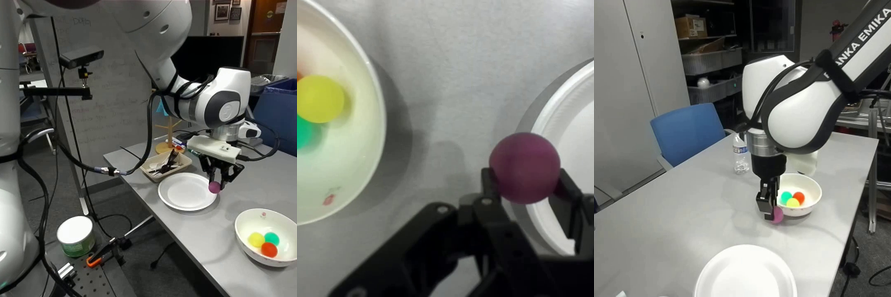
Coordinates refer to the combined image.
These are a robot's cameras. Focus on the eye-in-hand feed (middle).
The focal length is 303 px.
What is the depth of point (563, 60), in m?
0.277
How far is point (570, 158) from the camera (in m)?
0.302
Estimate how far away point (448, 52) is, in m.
0.274
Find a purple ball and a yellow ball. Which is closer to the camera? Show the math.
Purple ball: pixel (525, 167), depth ~ 15.9 cm
Yellow ball: pixel (317, 98), depth ~ 24.5 cm
Depths: 15.9 < 24.5
Closer: purple ball
